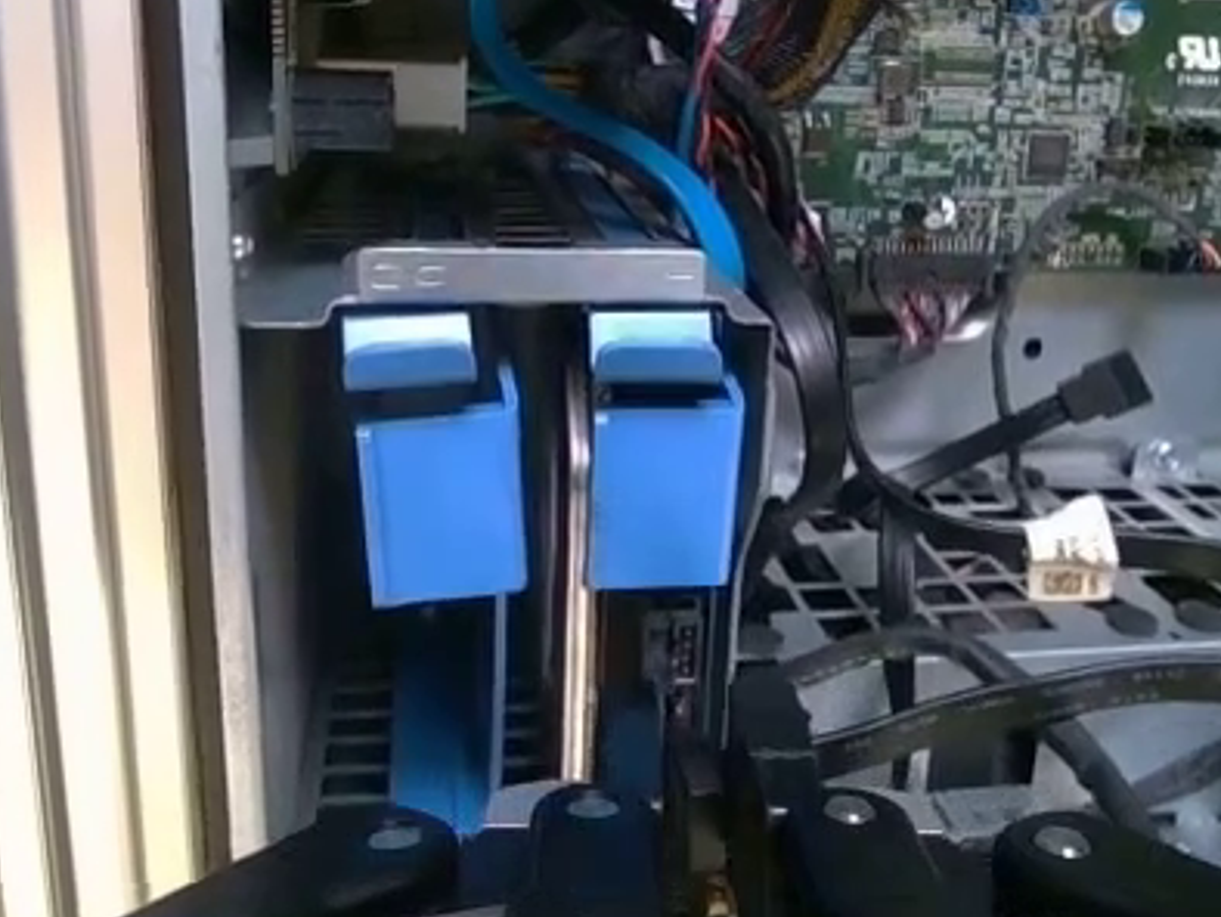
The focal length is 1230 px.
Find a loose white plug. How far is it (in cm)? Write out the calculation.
Pixel: (1067, 552)
Edges: (1028, 551), (1117, 547)
Span in the image = sqrt((1117 - 1028)^2 + (551 - 547)^2) = 89 px
Actual span: about 1.3 cm
Depth = focal length * actual span / span in the image = 1230 * 1.3 / 89 = 18.0 cm
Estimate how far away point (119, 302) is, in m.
0.302
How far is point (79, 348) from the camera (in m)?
0.303
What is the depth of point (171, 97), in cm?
13.1
